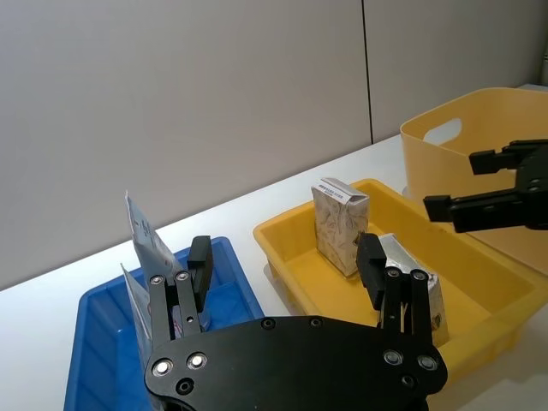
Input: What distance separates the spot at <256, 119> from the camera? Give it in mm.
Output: 570 mm
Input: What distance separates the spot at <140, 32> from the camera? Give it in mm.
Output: 430 mm
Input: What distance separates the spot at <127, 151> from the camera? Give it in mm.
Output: 490 mm
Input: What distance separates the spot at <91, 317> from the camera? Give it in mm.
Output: 394 mm
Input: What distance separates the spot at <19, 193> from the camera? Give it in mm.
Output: 447 mm
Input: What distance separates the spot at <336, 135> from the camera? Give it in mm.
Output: 673 mm
